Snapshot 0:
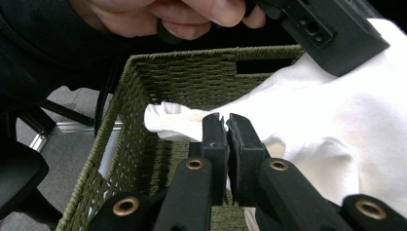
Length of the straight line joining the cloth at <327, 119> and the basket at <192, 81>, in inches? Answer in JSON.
{"estimate_in": 10.2}
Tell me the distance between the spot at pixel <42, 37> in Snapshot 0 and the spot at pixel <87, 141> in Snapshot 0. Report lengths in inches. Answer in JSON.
{"estimate_in": 45.6}
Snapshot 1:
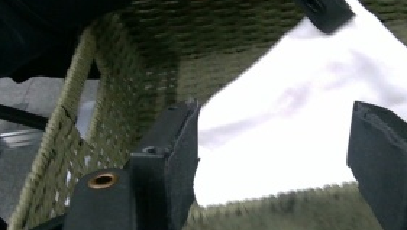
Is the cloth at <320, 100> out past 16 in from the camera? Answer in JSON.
{"estimate": false}
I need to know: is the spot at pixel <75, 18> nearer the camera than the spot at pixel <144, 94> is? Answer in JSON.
{"estimate": true}
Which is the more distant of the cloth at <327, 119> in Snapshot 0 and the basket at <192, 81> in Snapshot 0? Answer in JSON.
{"estimate": "basket"}
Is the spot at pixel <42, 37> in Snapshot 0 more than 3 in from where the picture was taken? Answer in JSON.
{"estimate": true}
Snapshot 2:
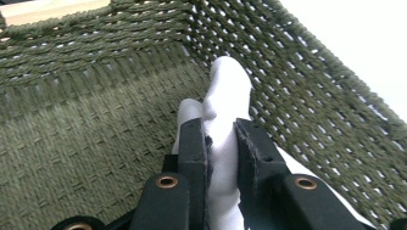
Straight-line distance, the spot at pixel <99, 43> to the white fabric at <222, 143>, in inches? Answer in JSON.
{"estimate_in": 8.1}
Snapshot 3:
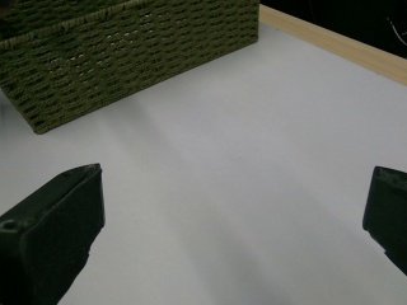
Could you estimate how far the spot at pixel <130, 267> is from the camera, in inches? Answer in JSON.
{"estimate_in": 9.3}
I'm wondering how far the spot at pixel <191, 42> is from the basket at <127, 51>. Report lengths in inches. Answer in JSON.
{"estimate_in": 3.8}
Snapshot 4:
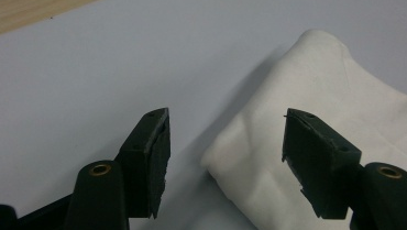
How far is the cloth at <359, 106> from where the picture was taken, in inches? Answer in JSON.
{"estimate_in": 5.8}
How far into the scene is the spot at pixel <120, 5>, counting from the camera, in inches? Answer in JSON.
{"estimate_in": 8.3}
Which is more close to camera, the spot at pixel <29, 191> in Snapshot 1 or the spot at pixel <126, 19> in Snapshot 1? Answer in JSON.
{"estimate": "spot at pixel <29, 191> in Snapshot 1"}
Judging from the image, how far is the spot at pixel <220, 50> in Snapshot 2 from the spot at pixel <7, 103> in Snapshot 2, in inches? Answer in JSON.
{"estimate_in": 7.9}
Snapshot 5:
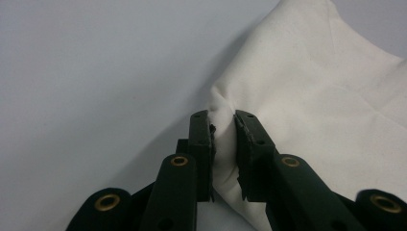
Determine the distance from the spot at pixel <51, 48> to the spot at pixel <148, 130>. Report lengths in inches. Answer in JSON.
{"estimate_in": 3.5}
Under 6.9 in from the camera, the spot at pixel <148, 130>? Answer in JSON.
{"estimate": true}
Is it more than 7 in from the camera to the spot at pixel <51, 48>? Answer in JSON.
{"estimate": false}
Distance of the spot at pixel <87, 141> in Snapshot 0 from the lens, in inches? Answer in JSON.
{"estimate_in": 46.5}
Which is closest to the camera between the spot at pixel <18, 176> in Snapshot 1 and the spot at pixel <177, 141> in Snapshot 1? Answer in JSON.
{"estimate": "spot at pixel <177, 141> in Snapshot 1"}
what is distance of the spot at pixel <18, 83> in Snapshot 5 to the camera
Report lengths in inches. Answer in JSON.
{"estimate_in": 4.8}
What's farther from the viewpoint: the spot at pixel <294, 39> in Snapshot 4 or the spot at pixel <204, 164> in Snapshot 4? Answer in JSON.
{"estimate": "spot at pixel <294, 39> in Snapshot 4"}
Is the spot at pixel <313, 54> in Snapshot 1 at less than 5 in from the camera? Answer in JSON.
{"estimate": false}
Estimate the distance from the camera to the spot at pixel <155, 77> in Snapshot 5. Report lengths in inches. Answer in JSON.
{"estimate_in": 5.4}
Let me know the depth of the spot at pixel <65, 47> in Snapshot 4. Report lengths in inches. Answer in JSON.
{"estimate_in": 6.9}
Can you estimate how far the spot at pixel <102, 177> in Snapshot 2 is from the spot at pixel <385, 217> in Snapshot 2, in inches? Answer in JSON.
{"estimate_in": 8.4}
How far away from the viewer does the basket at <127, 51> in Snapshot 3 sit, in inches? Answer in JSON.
{"estimate_in": 14.5}
